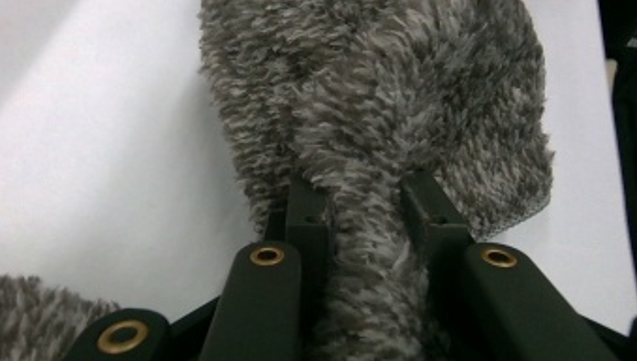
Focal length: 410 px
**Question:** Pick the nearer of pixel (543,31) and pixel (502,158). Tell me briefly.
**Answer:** That's pixel (502,158).

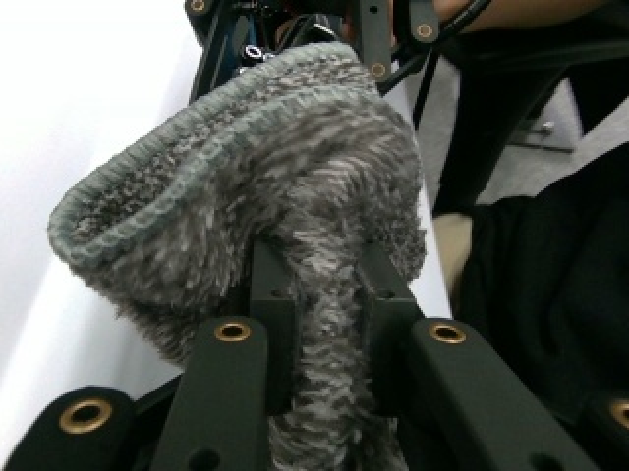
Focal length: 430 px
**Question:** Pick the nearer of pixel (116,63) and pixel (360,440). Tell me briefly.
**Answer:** That's pixel (360,440).

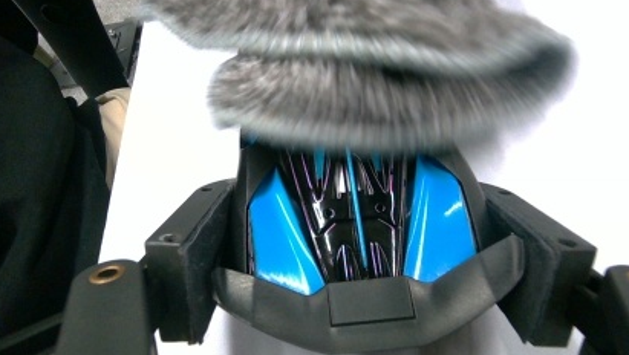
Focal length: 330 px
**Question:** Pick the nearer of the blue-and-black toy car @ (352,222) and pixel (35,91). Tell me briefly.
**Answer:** That's the blue-and-black toy car @ (352,222).

